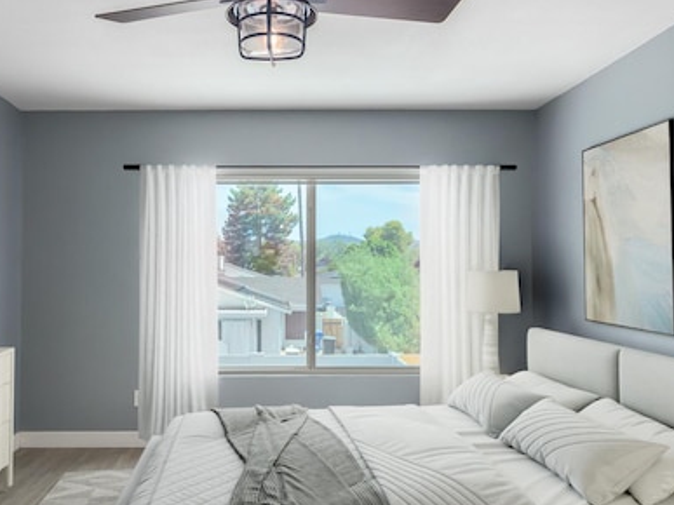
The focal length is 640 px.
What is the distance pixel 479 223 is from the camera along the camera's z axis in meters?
5.05

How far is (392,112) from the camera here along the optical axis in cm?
507

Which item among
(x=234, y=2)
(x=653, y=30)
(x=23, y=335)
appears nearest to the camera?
(x=234, y=2)

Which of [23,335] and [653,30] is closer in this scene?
[653,30]

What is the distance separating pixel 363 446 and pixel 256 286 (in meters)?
2.40

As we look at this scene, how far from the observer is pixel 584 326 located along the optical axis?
432cm

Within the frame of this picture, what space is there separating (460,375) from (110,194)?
3.03 metres

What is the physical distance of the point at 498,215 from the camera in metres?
5.12

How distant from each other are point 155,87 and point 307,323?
83.5 inches

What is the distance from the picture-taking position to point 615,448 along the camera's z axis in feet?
8.30

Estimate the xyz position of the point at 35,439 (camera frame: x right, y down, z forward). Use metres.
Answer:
(-2.32, 1.44, 4.78)

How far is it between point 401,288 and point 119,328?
2.24 m

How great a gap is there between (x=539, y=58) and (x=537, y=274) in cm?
184

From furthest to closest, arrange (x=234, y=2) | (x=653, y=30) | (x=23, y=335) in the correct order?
(x=23, y=335) → (x=653, y=30) → (x=234, y=2)

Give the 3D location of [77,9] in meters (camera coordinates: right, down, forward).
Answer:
(-1.22, -1.14, 2.93)

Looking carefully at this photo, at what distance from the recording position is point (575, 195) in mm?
4436

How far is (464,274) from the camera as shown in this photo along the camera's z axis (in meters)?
4.99

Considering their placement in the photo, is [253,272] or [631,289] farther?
[253,272]

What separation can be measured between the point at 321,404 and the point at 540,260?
2.01 meters

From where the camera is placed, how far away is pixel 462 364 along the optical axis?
16.4 ft

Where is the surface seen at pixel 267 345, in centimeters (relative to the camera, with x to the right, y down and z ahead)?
(-56, 74, 510)

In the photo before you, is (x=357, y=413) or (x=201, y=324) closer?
(x=357, y=413)

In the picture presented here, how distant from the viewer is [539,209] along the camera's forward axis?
5.10 metres
